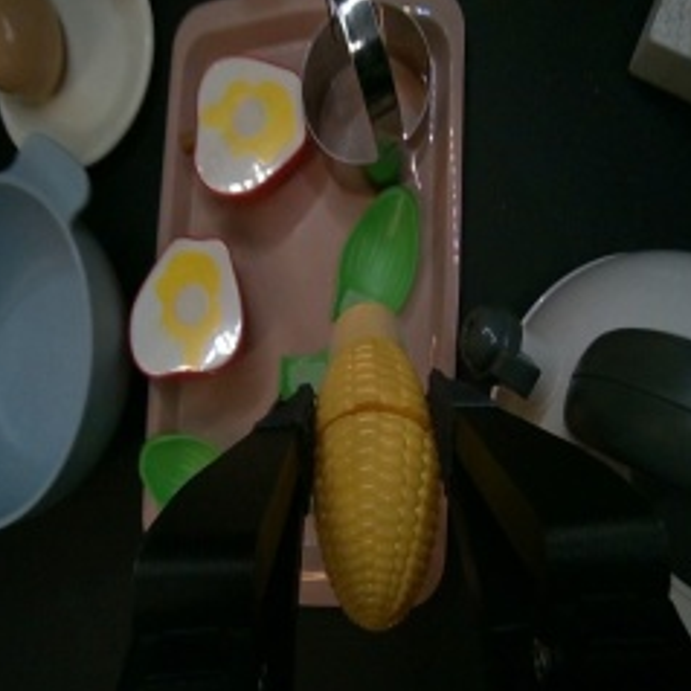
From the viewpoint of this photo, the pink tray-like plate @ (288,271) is 24.0 centimeters away.
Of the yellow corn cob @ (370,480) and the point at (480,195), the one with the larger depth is the point at (480,195).
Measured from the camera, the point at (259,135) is 22.7 centimeters away.
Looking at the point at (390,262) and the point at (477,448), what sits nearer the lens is the point at (477,448).
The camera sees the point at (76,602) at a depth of 24.8 centimeters.
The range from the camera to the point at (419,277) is 22.8 centimeters.
